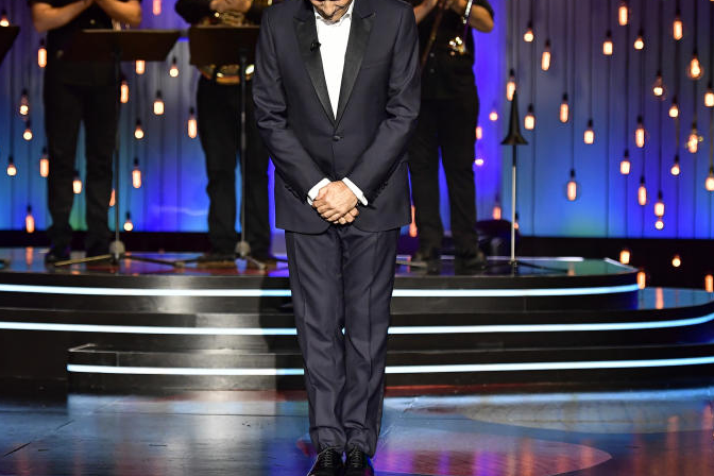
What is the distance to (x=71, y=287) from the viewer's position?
12.1m

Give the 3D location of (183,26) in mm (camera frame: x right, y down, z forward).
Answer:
(-1285, -1568, 19651)

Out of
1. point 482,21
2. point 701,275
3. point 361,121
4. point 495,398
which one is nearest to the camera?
point 361,121

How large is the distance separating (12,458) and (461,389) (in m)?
3.22

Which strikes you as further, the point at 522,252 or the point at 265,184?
the point at 522,252

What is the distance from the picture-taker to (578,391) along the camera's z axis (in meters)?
11.3

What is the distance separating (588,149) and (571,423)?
9.57 meters

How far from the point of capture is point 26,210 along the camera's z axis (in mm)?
19874

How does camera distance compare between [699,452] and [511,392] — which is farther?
[511,392]

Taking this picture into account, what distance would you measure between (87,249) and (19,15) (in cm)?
625

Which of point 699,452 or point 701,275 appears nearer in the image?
point 699,452

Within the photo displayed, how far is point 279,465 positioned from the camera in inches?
322

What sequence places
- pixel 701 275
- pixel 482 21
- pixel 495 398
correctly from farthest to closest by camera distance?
1. pixel 701 275
2. pixel 482 21
3. pixel 495 398

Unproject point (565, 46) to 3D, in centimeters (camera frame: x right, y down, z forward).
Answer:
(151, -138, 1921)

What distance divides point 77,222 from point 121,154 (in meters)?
0.62

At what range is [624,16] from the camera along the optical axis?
62.3 ft

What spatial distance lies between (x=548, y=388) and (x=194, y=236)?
28.0ft

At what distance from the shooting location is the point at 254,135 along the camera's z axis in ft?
42.8

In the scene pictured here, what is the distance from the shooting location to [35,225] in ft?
65.6

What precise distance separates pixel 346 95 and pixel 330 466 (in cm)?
105

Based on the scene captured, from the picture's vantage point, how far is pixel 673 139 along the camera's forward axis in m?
18.9

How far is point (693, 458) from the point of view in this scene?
8.53m

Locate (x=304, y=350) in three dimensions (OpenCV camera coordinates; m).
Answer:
(-0.15, 0.32, 7.60)
